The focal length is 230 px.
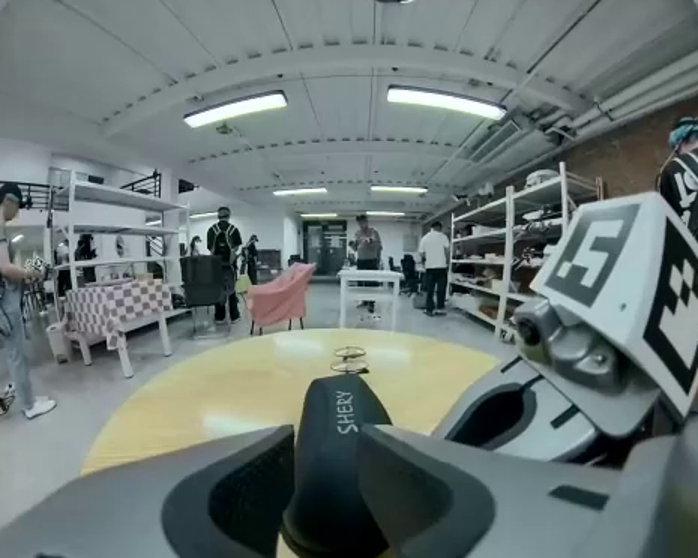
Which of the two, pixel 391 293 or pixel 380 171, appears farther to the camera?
pixel 380 171

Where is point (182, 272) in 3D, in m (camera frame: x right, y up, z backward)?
(-1.889, 0.134, -2.235)

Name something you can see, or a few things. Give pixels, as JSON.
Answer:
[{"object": "case", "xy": [338, 450]}]

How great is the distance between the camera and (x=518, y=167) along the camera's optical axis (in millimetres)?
3192

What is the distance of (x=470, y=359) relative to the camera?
0.38 metres

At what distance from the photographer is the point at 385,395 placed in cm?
26.2

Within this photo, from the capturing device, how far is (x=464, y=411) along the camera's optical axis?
0.13 metres

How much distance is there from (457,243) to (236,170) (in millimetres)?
4820

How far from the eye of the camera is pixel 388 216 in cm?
571.9

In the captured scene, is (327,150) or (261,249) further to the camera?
(261,249)

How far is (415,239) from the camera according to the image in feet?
19.08

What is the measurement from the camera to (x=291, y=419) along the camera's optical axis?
0.20 meters

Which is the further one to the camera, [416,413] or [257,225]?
[257,225]

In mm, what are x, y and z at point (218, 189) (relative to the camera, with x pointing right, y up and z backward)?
(-3016, 2209, -4831)

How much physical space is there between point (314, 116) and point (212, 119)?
1363 mm

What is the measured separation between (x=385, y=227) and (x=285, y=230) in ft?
7.99

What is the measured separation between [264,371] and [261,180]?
5785 millimetres

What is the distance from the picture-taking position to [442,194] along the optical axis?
17.792ft
